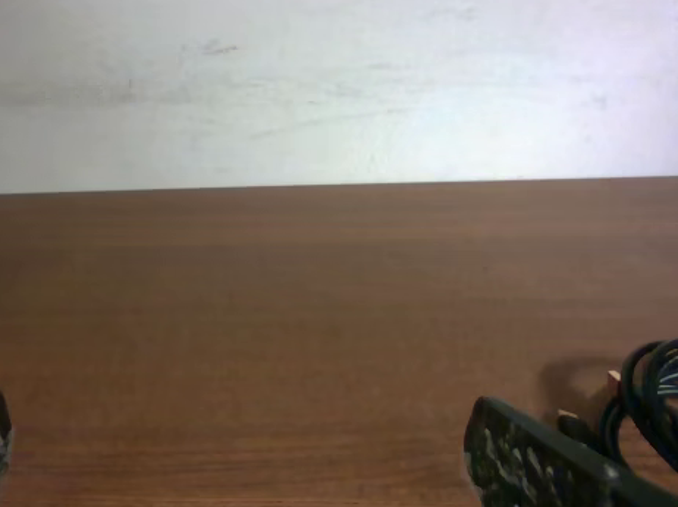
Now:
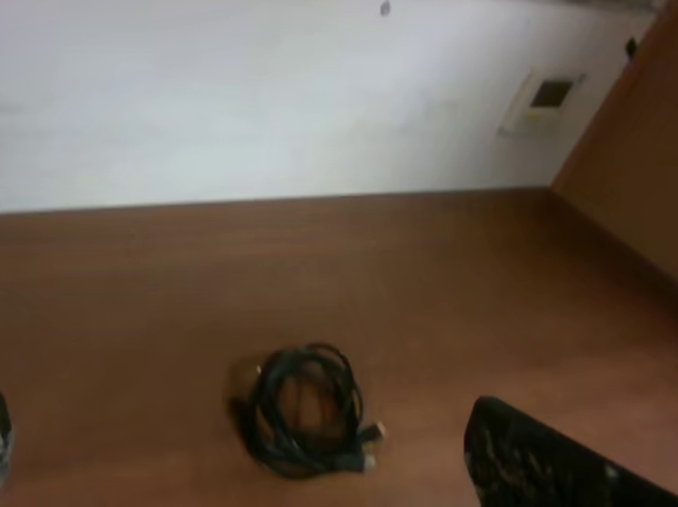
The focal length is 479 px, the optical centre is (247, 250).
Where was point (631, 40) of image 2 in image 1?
out of view
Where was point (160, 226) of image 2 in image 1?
[392, 201]
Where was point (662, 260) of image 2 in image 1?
out of view
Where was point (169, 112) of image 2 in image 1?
[410, 46]
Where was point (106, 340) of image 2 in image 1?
[329, 315]
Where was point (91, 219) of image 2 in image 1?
[304, 194]
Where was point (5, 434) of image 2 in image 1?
on the gripper
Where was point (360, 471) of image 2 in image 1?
out of view
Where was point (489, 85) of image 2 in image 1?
out of view
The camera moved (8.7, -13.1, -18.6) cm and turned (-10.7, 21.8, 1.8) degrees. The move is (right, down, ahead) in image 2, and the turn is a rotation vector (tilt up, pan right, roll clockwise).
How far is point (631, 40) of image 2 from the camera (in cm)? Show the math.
In image 1: out of view, so can't triangulate
Depth ~ 87.6 cm
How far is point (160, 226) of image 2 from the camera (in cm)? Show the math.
In image 1: (392, 201)
Lens distortion: small
With the camera's turn undone = (392, 201) rotated by (10.7, -21.8, -1.8) degrees = (204, 109)
Shift in y = 109 - 226 = -117 px
Pixels from centre = 109 - 250 = -141 px
Depth = (focal length * move down - pixels from centre * move ahead) / shift = (479 * (-13.1) - (-141) * (-18.6)) / (-117) = (-6274.9 - 2622.6) / (-117) = -8897.5 / (-117) = 76.0 cm
